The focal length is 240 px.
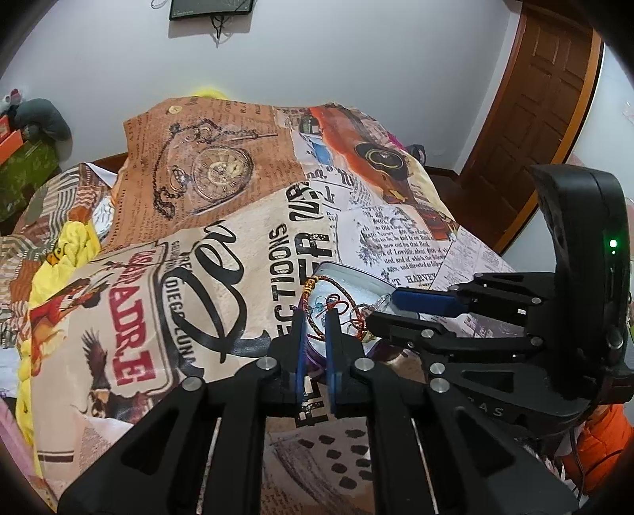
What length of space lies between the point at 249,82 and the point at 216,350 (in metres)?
1.30

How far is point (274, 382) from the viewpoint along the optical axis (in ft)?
0.24

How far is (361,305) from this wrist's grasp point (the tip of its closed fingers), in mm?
71

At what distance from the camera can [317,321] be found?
0.17 m

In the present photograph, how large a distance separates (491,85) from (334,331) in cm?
231.8

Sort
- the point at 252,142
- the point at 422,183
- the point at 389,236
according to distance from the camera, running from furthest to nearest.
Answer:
the point at 422,183, the point at 252,142, the point at 389,236

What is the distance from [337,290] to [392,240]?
129 millimetres

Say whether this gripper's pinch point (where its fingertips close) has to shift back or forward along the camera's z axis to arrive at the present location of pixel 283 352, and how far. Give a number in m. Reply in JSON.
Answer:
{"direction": "back", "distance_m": 0.045}

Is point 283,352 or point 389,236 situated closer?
point 283,352

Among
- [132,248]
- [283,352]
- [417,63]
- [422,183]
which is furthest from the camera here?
[417,63]

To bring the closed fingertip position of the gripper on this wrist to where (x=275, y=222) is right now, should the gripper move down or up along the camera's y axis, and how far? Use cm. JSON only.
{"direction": "up", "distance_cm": 7.2}

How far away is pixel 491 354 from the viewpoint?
8.5cm

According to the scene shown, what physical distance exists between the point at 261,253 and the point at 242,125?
0.38m

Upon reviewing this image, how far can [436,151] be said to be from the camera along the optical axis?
1746 mm

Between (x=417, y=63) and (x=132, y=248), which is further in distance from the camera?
(x=417, y=63)

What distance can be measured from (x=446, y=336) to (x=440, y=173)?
2.24 metres

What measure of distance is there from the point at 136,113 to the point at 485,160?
2.46 m

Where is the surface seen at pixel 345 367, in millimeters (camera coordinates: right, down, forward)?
(10, 39, 79)

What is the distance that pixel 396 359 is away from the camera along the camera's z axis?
0.609 ft

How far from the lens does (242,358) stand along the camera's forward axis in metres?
0.18

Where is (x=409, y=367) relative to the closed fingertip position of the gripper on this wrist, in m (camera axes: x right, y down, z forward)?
(0.078, 0.061, 0.049)

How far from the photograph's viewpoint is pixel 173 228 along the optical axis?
0.38m

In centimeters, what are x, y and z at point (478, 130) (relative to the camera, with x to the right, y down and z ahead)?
(137.3, -106.7, 154.5)

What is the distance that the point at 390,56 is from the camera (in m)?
1.04

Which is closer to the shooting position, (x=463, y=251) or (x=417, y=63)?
(x=463, y=251)

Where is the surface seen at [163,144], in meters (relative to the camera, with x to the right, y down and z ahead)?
(-0.312, -0.223, 0.383)

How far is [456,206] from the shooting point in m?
1.67
